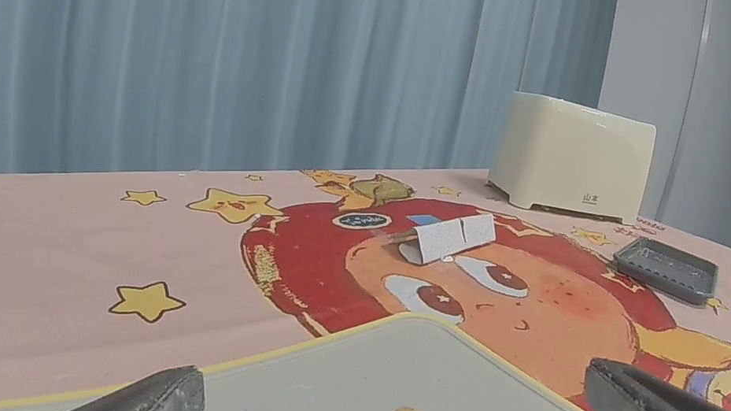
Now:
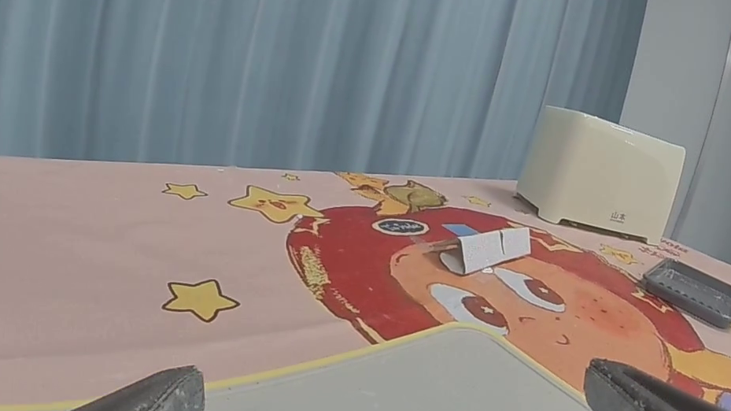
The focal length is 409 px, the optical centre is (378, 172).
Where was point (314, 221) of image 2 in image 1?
[272, 220]
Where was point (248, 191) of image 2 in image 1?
[207, 194]
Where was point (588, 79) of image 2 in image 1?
[562, 66]
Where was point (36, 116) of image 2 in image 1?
[7, 132]
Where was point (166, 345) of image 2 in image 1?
[109, 345]
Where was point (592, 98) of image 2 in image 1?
[568, 83]
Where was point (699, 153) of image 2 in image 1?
[678, 133]
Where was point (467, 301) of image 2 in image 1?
[423, 291]
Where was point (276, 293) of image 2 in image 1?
[224, 292]
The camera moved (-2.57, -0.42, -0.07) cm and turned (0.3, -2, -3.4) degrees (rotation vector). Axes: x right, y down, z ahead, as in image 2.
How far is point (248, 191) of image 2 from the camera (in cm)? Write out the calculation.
Match in image 1: (207, 194)
Lens distortion: too large to triangulate
Estimated depth ≈ 36.7 cm
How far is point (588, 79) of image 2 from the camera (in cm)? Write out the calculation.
Match in image 1: (562, 66)
Lens distortion: too large to triangulate
Estimated depth ≈ 203.6 cm
